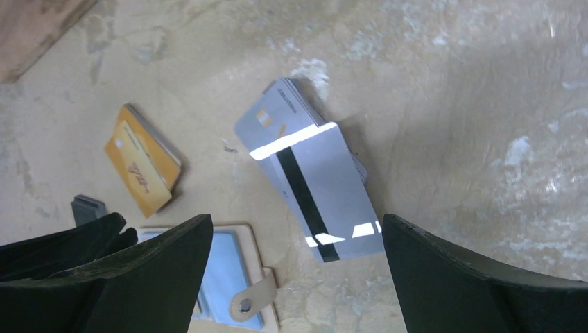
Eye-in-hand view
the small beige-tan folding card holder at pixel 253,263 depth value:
25.6 cm
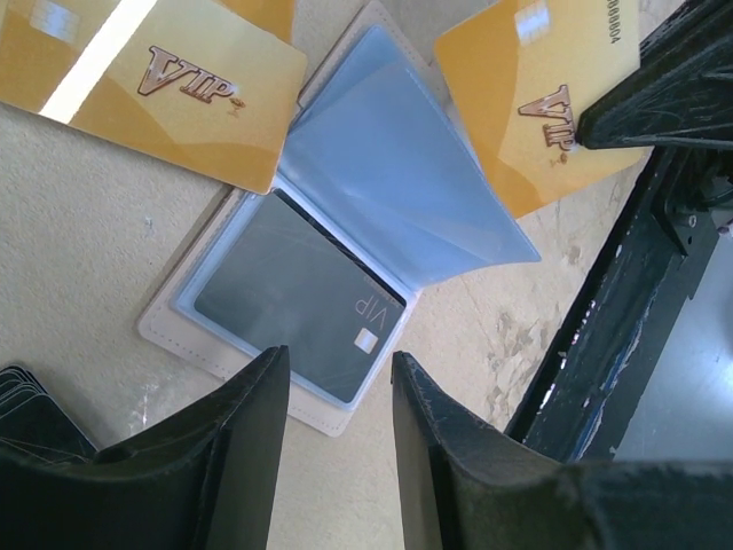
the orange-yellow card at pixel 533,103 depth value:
14.7 cm
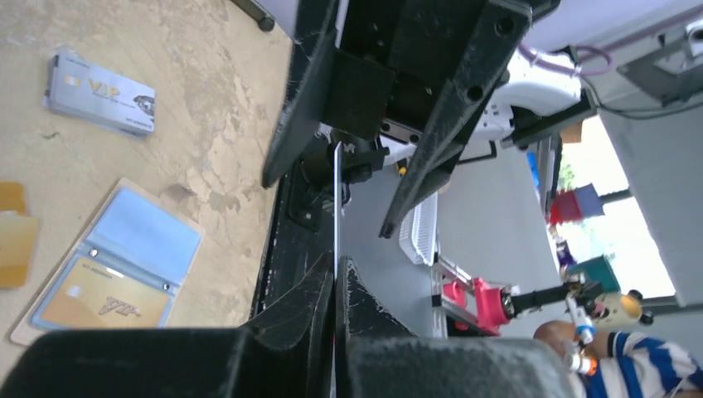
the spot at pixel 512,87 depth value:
36.9 cm
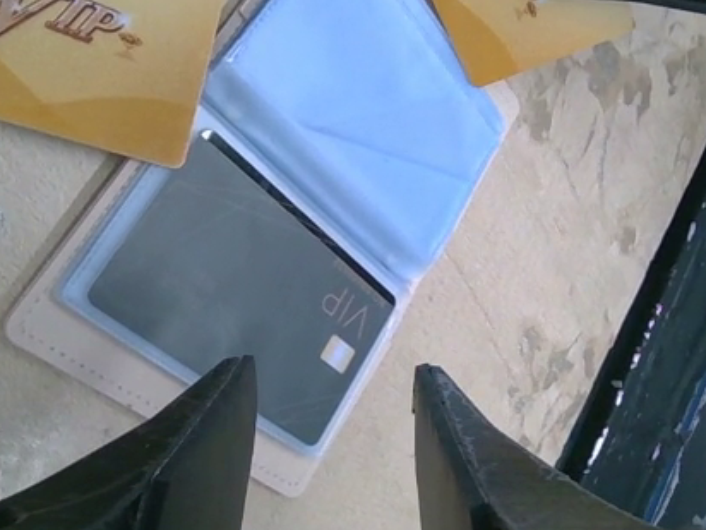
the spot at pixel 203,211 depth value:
19.5 cm
